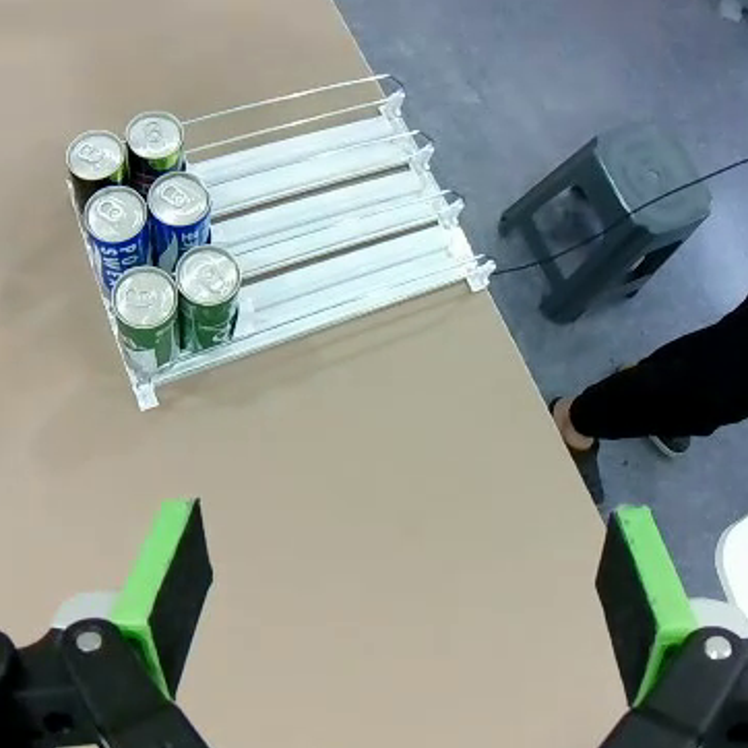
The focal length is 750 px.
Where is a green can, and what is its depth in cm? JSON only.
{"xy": [207, 269], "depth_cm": 57.3}
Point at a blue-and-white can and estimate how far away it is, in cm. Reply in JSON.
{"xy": [114, 211], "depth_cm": 57.0}
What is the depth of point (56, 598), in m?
0.578
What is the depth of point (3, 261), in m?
0.673
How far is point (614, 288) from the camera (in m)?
1.799
